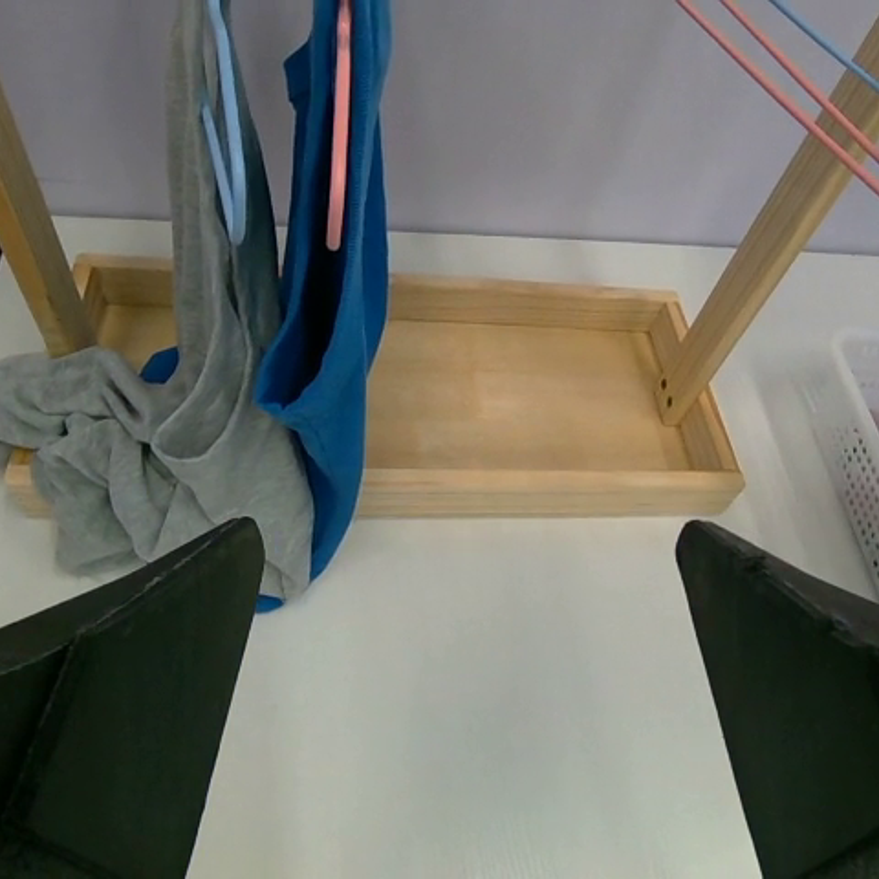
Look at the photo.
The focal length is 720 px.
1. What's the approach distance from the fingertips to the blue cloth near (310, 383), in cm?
approximately 16.7 centimetres
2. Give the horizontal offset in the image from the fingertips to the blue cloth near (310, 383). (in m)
left 0.085 metres
